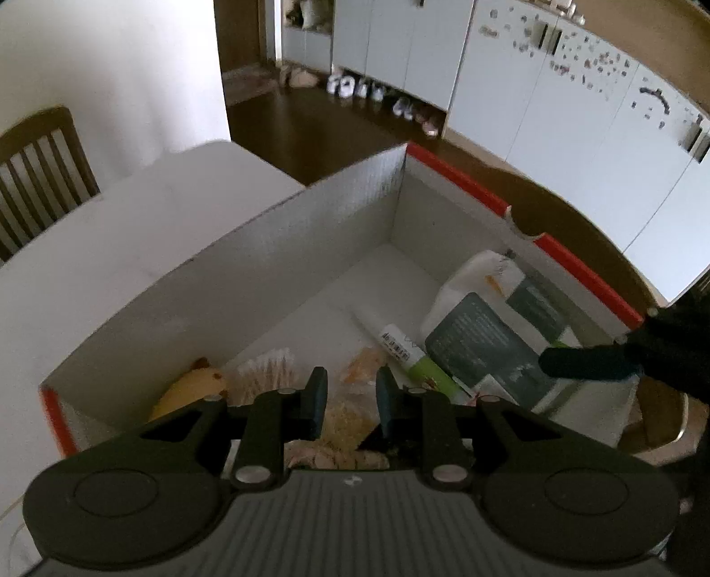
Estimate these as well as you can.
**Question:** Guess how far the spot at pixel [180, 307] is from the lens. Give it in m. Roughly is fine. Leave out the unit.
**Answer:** 0.16

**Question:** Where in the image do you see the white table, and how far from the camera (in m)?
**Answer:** [131, 229], 0.29 metres

